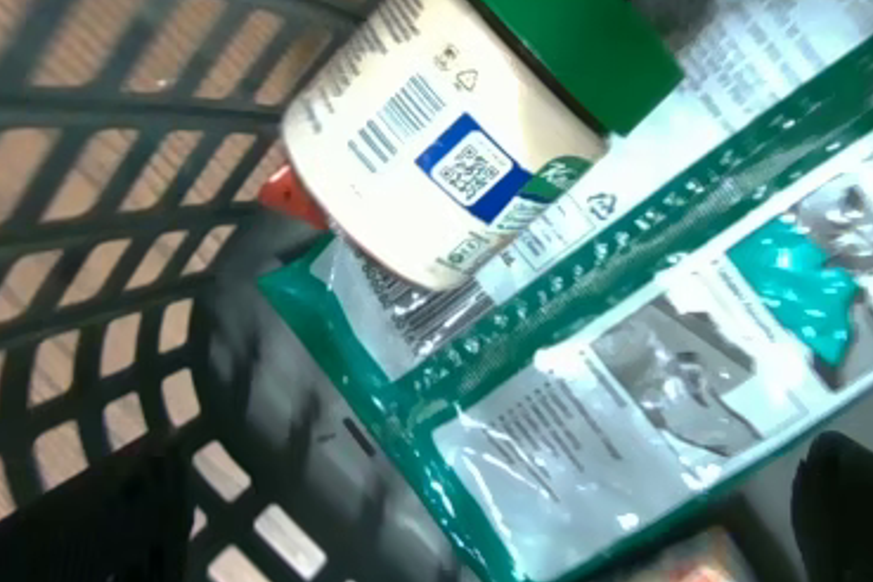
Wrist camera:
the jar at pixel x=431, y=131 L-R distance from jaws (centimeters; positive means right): -1.1
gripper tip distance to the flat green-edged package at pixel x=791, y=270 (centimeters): 14.6
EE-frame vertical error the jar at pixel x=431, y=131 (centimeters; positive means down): -1.1
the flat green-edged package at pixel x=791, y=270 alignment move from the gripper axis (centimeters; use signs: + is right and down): [8.5, 3.9]
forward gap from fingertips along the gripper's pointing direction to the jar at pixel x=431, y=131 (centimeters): 8.9
